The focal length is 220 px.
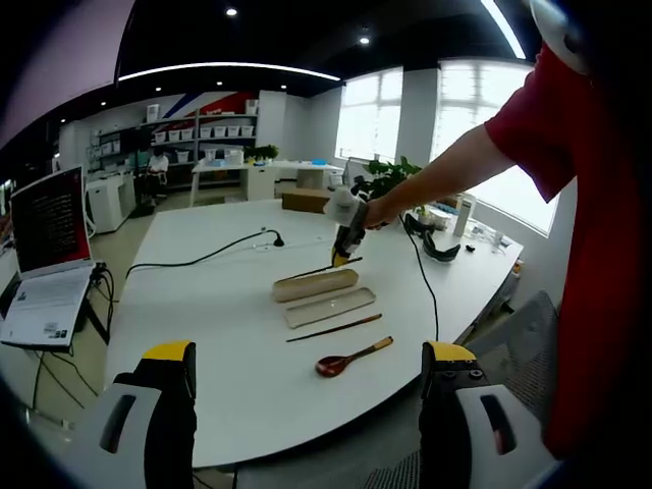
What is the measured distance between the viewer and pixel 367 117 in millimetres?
3696

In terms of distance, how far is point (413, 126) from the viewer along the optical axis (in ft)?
8.877

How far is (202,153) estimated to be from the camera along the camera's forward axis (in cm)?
482.2

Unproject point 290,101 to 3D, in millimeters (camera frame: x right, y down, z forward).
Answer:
(-822, -4289, 5308)

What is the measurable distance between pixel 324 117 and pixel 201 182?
361.2 centimetres

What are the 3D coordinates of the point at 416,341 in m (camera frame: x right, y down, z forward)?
(0.215, 0.210, 0.407)

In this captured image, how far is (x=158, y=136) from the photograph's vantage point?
13.421 ft

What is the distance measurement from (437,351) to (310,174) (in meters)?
3.700

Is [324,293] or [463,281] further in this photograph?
[463,281]

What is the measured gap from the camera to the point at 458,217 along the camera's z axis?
108.3 cm

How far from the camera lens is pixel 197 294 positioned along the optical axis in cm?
47.4

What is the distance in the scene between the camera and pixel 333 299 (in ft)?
1.726

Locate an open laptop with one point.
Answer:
(46,254)

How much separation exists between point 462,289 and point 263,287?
24.72 inches

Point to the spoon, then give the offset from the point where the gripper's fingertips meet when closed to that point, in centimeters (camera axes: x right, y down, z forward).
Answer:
(351,359), offset (6.5, 16.0, 23.7)

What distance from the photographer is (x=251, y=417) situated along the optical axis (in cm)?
24.1

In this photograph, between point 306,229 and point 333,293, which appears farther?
point 306,229

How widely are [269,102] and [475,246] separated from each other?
245.38 inches

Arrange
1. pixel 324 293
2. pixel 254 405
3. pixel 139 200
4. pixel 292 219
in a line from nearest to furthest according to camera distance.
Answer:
pixel 254 405
pixel 324 293
pixel 292 219
pixel 139 200
